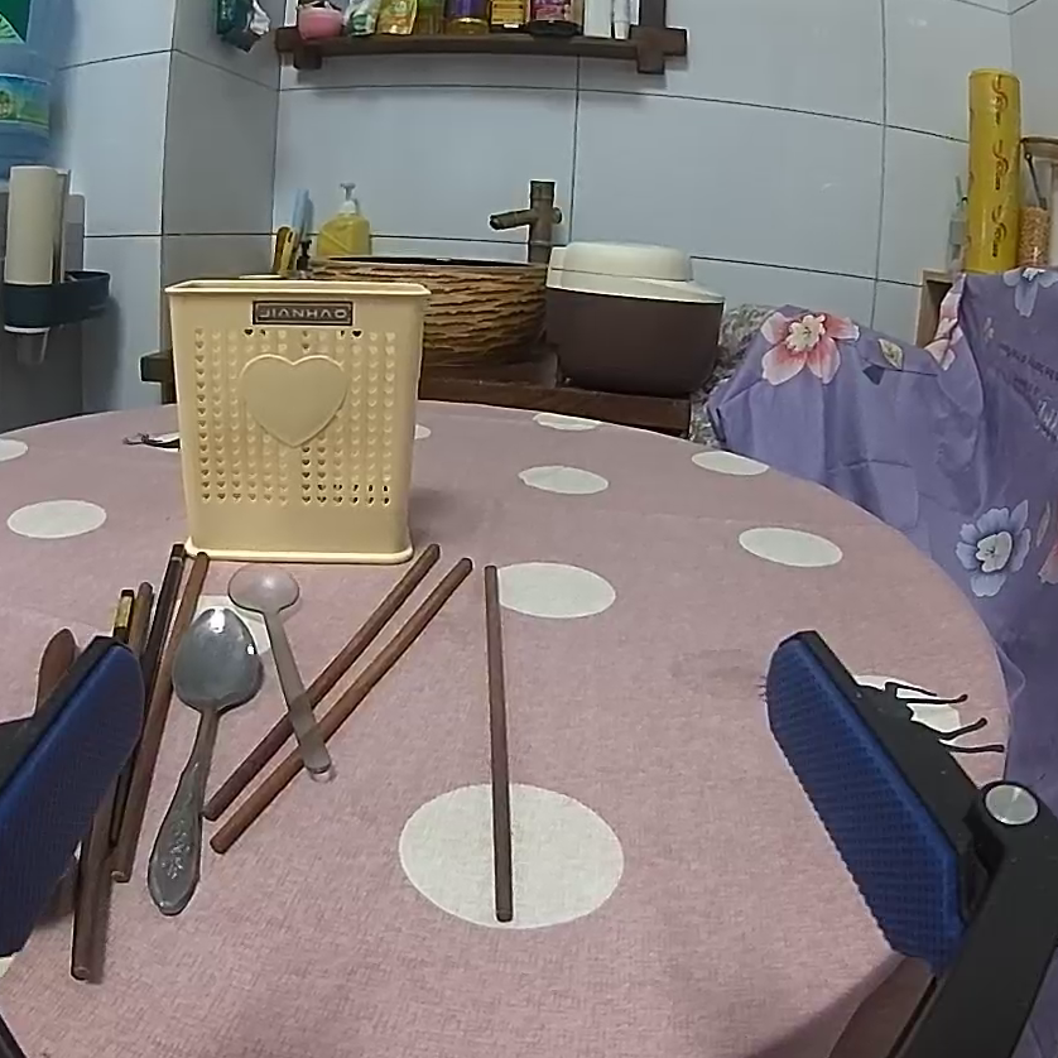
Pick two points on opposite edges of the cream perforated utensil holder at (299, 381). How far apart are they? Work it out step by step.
Actual size: about 13.0 cm
Opposite edges: (178, 418), (414, 423)
Apparent size = sqrt((414 - 178)^2 + (423 - 418)^2) = 236 px
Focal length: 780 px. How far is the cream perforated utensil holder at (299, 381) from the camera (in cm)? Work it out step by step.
Depth = focal length * actual size / apparent size = 780 * 13.0 / 236 = 43.0 cm
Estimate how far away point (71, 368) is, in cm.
116.5
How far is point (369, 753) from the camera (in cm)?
26.9
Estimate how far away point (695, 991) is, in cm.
16.0
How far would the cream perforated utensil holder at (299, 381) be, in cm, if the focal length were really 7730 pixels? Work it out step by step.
Depth = focal length * actual size / apparent size = 7730 * 13.0 / 236 = 425.8 cm
